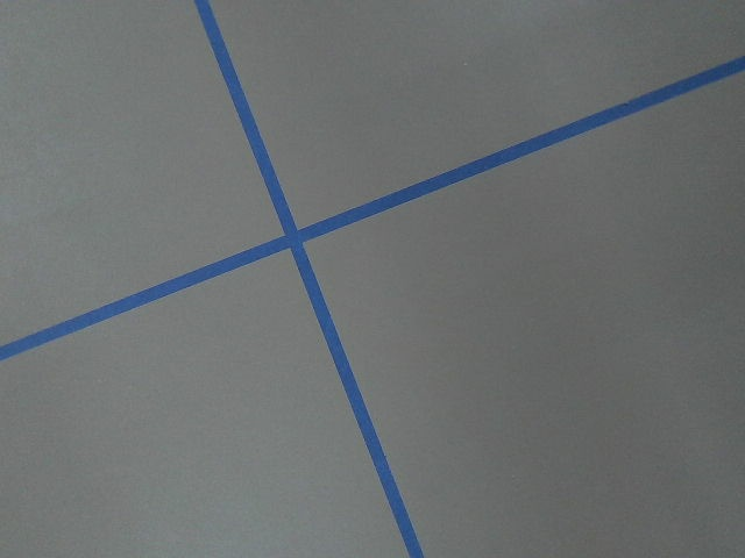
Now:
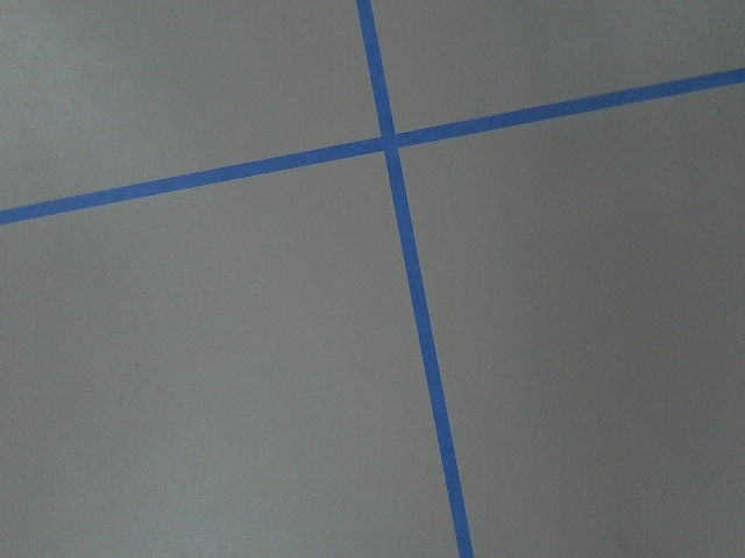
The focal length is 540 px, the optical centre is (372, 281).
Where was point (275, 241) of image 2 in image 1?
[204, 349]
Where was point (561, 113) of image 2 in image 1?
[446, 184]
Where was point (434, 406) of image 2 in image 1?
[380, 475]
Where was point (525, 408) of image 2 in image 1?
[465, 462]
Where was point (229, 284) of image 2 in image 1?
[169, 396]
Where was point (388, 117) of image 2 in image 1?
[288, 217]
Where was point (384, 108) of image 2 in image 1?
[283, 209]
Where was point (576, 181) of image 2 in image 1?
[471, 244]
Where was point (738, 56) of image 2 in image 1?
[598, 102]
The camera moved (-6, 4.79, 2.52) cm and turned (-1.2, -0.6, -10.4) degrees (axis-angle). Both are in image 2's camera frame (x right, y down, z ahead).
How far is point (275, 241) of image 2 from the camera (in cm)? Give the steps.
Match in image 1: (204, 349)
Lens distortion: small
Without the rotation = (204, 349) rotated by (1.2, 0.6, 10.4) degrees = (202, 307)
Parallax in x = 202 - 275 = -73 px
Pixels from centre = 202 - 372 = -170 px
Depth = (focal length · move right - pixels from centre · move ahead) / parallax = (540 · (-6) - (-170) · 2.52) / (-73) = (-3240 - (-428.4)) / (-73) = -2811.6 / (-73) = 38.5 cm
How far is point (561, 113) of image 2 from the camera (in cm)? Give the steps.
Match in image 1: (446, 184)
Lens distortion: small
Without the rotation = (446, 184) rotated by (1.2, 0.6, 10.4) degrees = (469, 188)
Parallax in x = 469 - 561 = -92 px
Pixels from centre = 469 - 372 = 97 px
Depth = (focal length · move right - pixels from centre · move ahead) / parallax = (540 · (-6) - 97 · 2.52) / (-92) = (-3240 - 244.44) / (-92) = -3484.44 / (-92) = 37.9 cm
